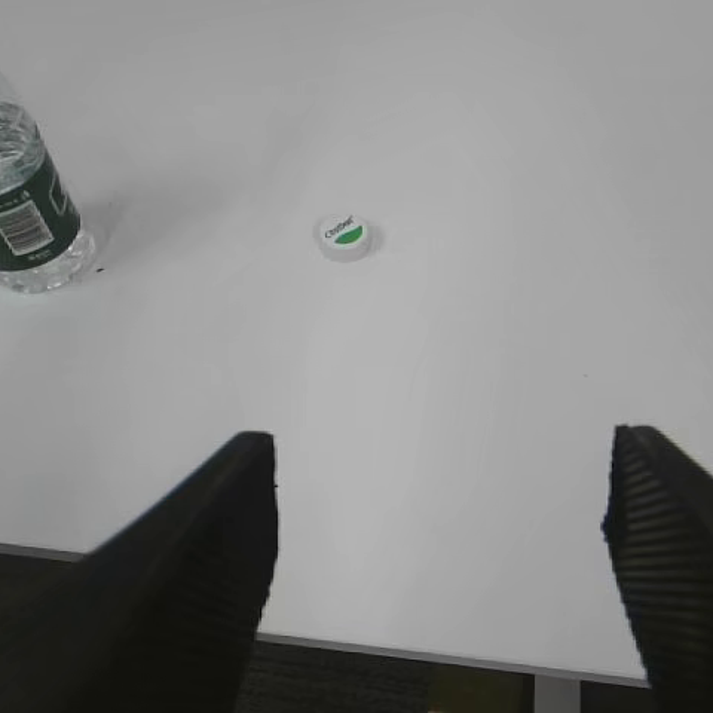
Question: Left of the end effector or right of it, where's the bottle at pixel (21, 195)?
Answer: Left.

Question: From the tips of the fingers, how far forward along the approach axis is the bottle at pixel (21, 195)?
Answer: About 263 millimeters.

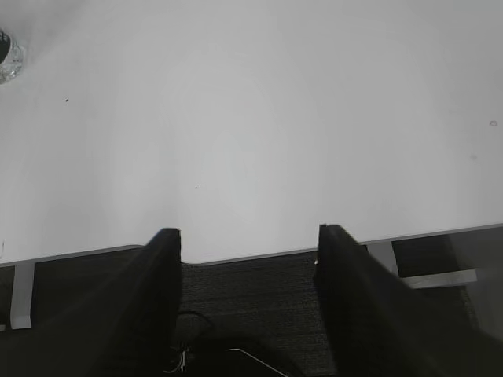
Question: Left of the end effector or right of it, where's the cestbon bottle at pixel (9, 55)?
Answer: Left.

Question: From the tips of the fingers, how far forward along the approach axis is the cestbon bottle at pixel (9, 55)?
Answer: About 314 millimeters.

